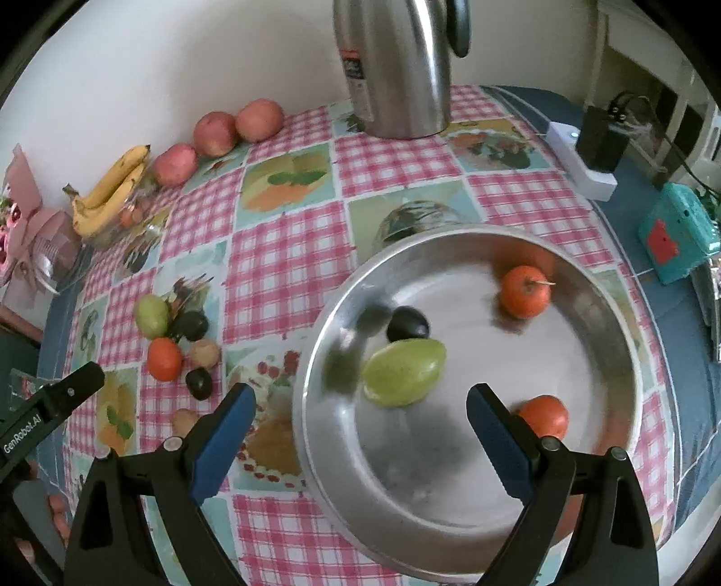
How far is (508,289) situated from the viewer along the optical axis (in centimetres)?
16.3

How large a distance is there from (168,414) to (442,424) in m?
0.231

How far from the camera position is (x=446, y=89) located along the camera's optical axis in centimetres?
22.8

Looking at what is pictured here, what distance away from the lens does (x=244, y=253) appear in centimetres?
24.6

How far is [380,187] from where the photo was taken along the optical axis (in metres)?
0.245

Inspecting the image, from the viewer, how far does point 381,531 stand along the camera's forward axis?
0.122 m

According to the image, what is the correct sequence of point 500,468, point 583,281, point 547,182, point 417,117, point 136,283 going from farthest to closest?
1. point 136,283
2. point 417,117
3. point 547,182
4. point 583,281
5. point 500,468

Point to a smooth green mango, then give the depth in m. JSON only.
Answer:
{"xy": [404, 372], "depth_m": 0.145}

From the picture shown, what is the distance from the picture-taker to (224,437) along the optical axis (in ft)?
0.259

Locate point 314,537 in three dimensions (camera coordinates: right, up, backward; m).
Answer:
(-0.031, -0.156, -0.140)

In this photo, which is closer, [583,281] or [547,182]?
[583,281]

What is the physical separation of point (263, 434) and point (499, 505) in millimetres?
171

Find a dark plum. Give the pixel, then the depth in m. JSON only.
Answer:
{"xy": [407, 323], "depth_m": 0.170}

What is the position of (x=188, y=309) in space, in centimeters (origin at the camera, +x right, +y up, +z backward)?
(-16.8, 0.0, -23.6)

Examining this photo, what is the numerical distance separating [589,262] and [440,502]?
0.225 m

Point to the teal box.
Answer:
(676, 235)

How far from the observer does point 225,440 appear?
7.9cm

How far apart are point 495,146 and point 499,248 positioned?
0.547 ft

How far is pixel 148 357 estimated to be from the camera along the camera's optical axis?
18.9 cm

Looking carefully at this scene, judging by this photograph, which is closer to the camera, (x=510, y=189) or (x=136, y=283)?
(x=510, y=189)
